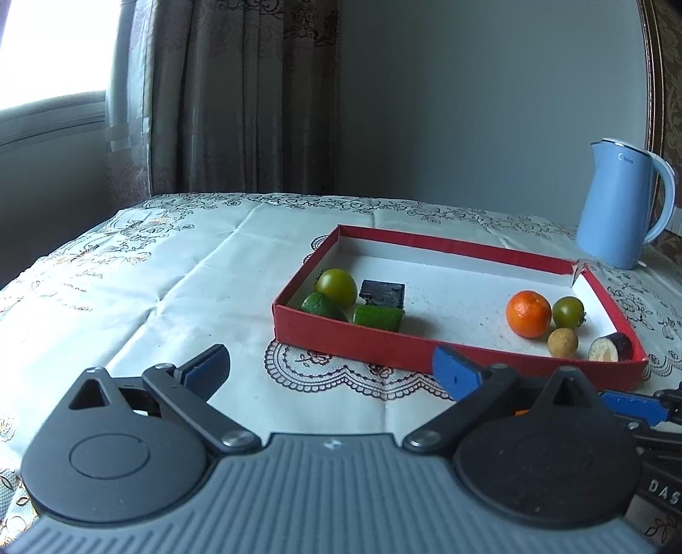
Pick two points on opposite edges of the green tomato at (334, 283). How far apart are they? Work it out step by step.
True size ≈ 3.7 cm
Edges: (321, 274), (356, 299)
Size in pixels = sqrt((356 - 321)^2 + (299 - 274)^2) = 43 px
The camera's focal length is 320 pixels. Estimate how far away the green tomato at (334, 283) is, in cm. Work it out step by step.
Distance from the camera = focal length * true size / size in pixels = 320 * 3.7 / 43 = 27.5 cm
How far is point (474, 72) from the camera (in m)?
0.950
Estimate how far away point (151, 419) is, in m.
0.061
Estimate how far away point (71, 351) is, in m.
0.192
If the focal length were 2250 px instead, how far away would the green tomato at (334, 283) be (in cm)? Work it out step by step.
Distance from the camera = focal length * true size / size in pixels = 2250 * 3.7 / 43 = 193.6 cm
